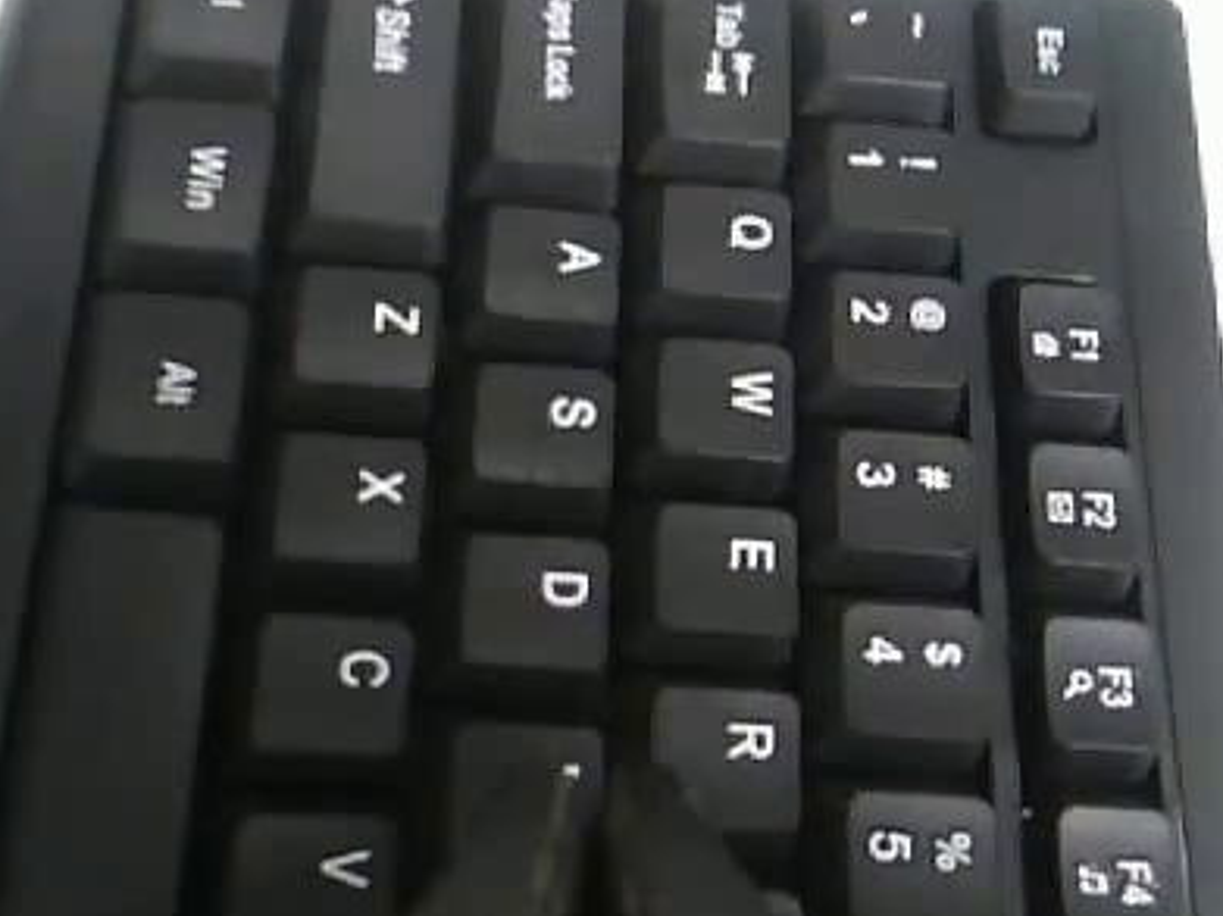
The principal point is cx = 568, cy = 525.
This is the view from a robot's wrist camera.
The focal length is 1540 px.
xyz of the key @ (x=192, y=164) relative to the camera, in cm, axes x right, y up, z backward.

-4.0, 3.8, -16.4

